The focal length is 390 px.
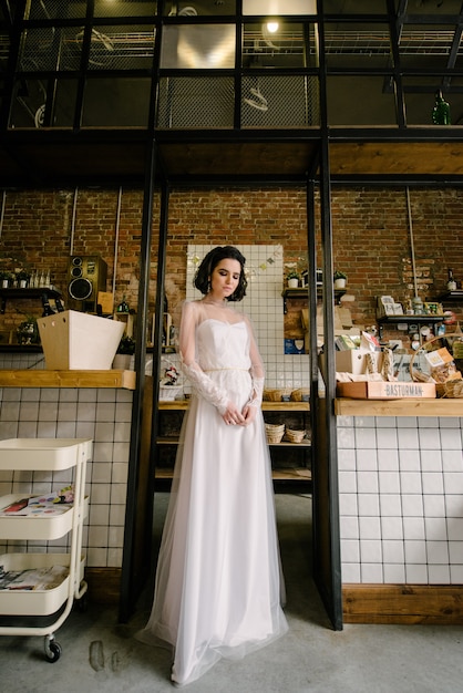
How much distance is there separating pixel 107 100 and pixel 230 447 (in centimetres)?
483

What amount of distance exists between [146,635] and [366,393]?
4.85 ft

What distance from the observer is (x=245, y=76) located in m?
2.32

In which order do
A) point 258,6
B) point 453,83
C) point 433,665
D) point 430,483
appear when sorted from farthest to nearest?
1. point 453,83
2. point 258,6
3. point 430,483
4. point 433,665

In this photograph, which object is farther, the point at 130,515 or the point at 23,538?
the point at 130,515

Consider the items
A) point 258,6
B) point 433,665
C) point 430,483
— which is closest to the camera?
point 433,665

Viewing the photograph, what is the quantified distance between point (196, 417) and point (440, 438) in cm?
125

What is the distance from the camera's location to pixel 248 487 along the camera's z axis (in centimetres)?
182

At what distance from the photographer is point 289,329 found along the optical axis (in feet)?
16.4

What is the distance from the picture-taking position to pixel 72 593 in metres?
1.74

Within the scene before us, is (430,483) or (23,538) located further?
(430,483)

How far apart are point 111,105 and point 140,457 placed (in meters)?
4.68

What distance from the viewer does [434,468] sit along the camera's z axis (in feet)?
6.55

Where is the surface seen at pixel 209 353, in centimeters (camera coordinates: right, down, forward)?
(-11, 4, 196)

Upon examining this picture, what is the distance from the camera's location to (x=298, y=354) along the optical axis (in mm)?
4918

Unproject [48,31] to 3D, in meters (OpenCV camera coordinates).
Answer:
(-1.16, -1.99, 2.49)

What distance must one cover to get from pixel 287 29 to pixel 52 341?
8.30 ft

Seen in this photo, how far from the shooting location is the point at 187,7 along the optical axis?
4023 mm

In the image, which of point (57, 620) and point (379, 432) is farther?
point (379, 432)

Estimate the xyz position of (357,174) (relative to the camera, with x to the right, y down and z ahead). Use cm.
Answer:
(80, -109, 249)

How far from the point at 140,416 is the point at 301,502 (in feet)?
8.56

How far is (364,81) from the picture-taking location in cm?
457

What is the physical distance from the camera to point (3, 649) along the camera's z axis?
1664mm
